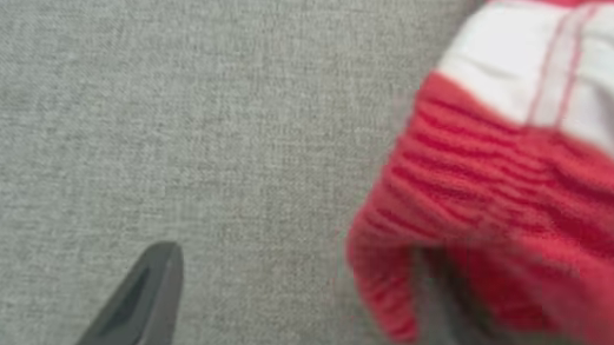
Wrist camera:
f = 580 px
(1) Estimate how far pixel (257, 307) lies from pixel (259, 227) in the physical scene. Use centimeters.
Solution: ~1.9 cm
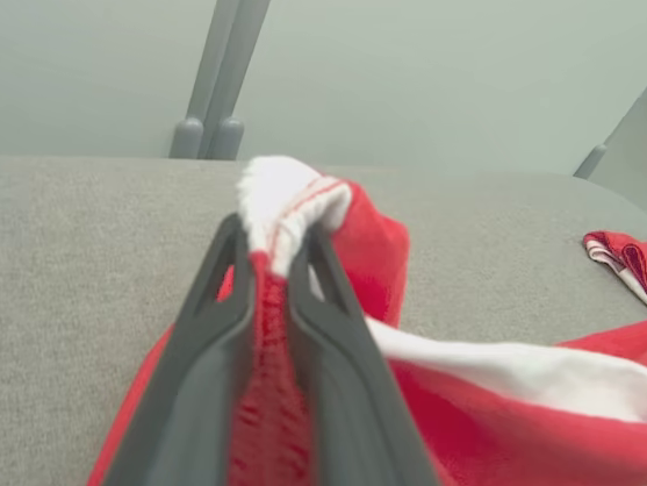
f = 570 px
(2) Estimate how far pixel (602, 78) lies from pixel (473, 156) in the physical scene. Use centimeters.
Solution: ~31.0 cm
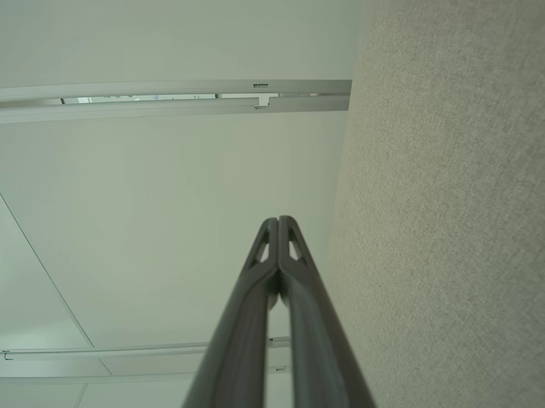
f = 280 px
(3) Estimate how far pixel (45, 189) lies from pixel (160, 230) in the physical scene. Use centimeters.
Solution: ~32.8 cm
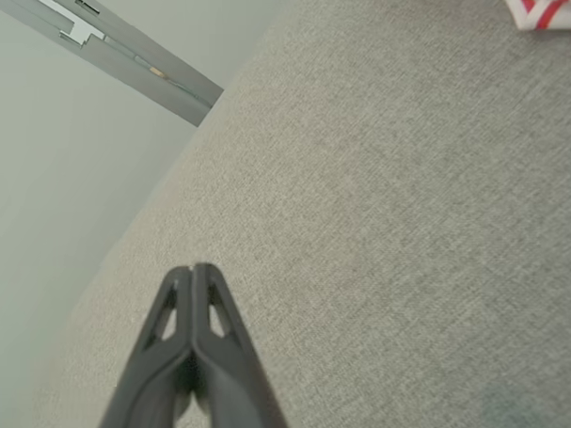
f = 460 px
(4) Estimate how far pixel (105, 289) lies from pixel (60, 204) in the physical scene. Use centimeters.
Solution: ~39.6 cm
